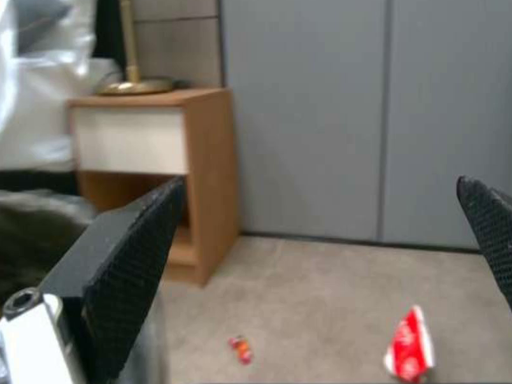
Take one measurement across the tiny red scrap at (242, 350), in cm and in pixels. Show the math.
True size ≈ 7.2 cm
Edge pixels: (235, 337), (250, 363)
Size in pixels = √((250 - 235)² + (363 - 337)²) = 30 px
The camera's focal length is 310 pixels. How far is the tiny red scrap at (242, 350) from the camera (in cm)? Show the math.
Depth = focal length · true size / size in pixels = 310 · 7.2 / 30 = 74.4 cm
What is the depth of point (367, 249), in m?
1.18
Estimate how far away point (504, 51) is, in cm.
93.4
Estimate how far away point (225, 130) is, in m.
1.11
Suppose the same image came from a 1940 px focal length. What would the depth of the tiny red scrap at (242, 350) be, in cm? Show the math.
Depth = focal length · true size / size in pixels = 1940 · 7.2 / 30 = 465.6 cm
